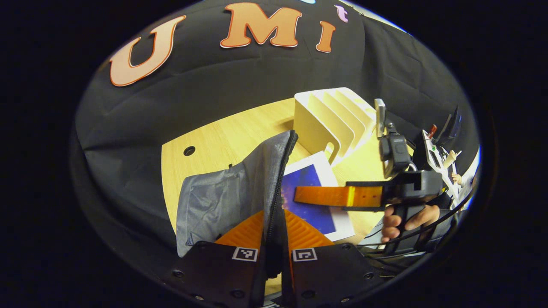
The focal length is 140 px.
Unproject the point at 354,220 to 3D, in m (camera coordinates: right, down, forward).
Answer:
(0.244, 0.214, 0.313)

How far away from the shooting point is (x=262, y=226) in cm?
10.7

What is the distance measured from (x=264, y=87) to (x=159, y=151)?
0.644m

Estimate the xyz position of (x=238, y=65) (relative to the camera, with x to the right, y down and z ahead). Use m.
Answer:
(-0.144, -0.439, 0.446)

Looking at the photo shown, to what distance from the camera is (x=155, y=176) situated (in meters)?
0.505

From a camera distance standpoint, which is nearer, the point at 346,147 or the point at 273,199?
the point at 273,199

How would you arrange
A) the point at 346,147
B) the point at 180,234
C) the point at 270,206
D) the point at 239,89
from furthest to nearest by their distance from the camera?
the point at 239,89 → the point at 346,147 → the point at 180,234 → the point at 270,206

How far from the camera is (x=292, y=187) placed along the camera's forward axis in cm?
20.1

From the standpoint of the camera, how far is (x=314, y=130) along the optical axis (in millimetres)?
408

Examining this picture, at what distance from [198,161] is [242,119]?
1.005ft

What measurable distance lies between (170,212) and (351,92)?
2.785 ft

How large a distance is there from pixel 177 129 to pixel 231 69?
1.276 ft

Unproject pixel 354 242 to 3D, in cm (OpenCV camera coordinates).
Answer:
(23.5, 28.0, 26.3)

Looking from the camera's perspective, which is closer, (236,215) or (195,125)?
(236,215)

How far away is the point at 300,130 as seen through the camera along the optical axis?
1.571 feet

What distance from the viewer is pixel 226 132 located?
0.559m

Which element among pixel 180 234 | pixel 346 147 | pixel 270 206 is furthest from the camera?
pixel 346 147

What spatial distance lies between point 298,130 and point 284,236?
44.9 centimetres

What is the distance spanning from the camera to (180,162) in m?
0.444

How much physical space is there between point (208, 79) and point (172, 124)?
0.901 ft

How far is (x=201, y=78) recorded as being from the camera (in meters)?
0.404

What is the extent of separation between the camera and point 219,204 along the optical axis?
1.033 feet

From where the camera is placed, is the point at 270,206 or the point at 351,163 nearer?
the point at 270,206
